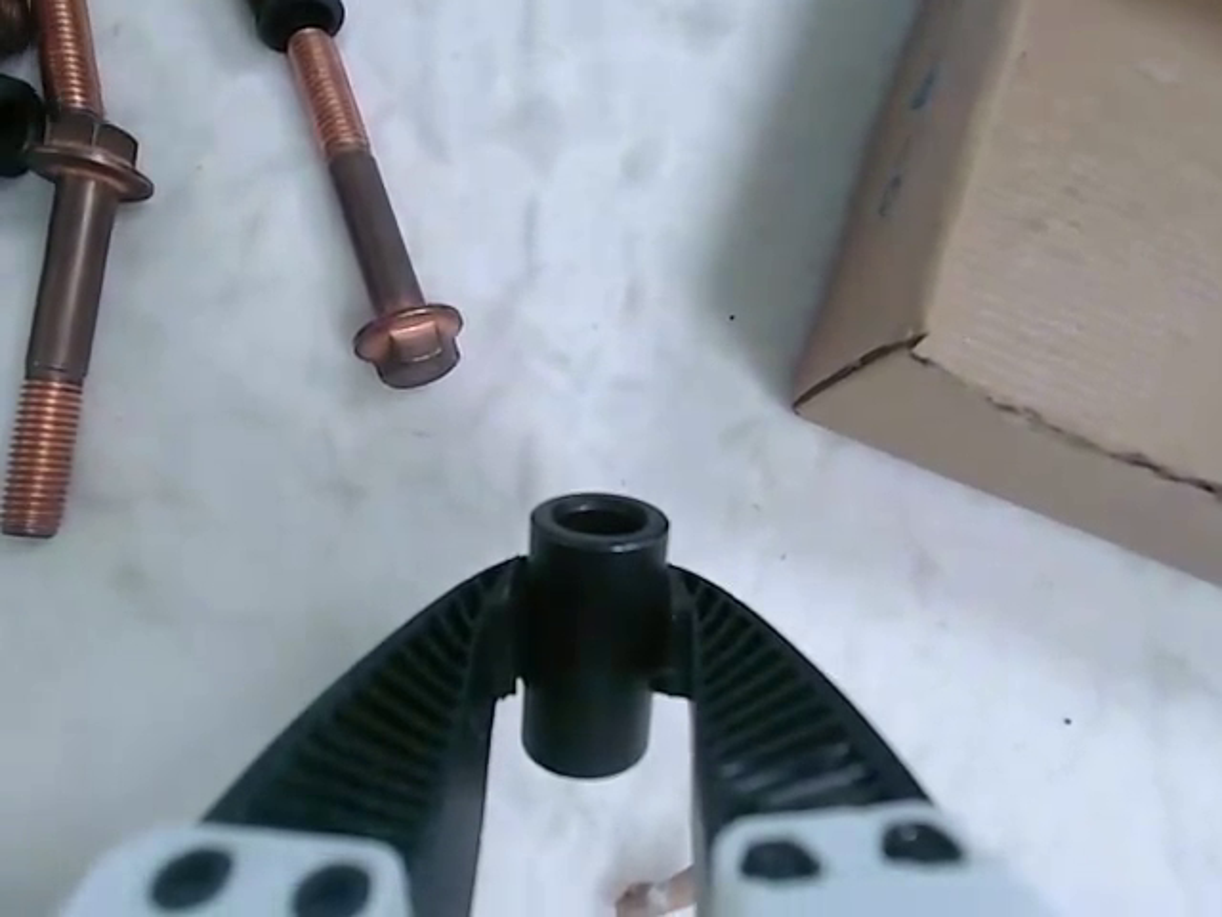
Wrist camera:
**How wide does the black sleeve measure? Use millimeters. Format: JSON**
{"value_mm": 23}

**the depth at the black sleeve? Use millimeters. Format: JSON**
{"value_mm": 119}

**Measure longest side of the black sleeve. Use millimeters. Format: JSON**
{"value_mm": 42}

